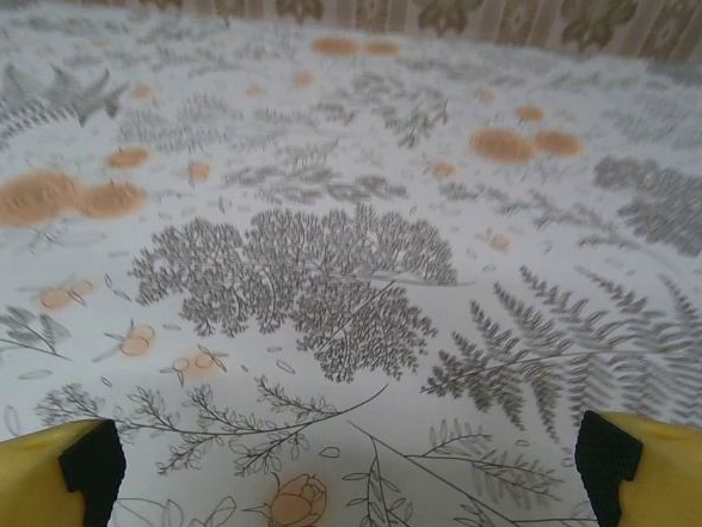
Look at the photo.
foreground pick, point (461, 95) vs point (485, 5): point (461, 95)
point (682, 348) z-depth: 20.8 centimetres
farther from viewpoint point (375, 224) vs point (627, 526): point (375, 224)
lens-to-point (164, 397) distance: 17.7 centimetres
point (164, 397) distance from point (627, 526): 15.4 centimetres
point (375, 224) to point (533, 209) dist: 9.3 centimetres
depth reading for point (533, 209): 26.8 centimetres
